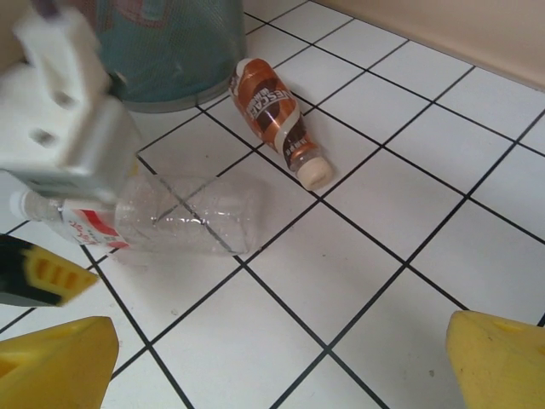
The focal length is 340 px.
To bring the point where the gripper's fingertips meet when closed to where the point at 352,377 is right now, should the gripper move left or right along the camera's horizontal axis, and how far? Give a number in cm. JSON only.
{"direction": "right", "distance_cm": 5.6}

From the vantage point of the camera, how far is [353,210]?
0.324 metres

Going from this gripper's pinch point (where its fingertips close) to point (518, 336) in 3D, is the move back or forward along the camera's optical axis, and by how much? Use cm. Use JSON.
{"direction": "back", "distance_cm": 2.0}

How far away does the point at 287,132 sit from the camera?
1.093 ft

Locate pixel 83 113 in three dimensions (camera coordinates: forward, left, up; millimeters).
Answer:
(132, 75, 37)

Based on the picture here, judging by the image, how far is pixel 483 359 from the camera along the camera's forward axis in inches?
3.06

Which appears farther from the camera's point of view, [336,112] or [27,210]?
[336,112]

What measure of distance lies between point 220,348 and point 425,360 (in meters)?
0.154

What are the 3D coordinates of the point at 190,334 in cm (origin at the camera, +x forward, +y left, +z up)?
(26.9, 6.6, -10.2)

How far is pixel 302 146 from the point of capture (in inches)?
12.85

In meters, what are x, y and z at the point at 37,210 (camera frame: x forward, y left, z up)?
(0.311, 0.219, -0.003)

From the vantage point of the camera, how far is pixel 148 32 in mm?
342

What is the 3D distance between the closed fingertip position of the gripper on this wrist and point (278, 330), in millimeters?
184

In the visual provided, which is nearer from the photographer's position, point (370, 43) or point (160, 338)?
point (160, 338)

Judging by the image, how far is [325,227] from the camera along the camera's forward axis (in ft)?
1.037

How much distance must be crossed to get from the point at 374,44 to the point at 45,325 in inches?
20.38

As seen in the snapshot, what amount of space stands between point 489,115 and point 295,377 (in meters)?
0.356

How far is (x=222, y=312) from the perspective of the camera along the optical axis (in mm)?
277

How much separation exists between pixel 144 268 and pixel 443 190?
0.295 m

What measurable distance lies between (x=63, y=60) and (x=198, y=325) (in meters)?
0.210

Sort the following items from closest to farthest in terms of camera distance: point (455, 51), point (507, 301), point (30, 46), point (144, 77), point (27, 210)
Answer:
1. point (30, 46)
2. point (507, 301)
3. point (27, 210)
4. point (144, 77)
5. point (455, 51)

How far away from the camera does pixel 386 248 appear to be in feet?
0.979

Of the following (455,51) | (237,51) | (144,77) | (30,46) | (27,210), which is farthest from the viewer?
(455,51)

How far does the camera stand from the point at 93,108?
136 millimetres

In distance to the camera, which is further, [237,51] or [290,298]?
[237,51]

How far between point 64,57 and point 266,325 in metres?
0.220

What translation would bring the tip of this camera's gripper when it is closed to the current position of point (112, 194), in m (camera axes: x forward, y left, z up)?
(0.053, 0.072, 0.040)
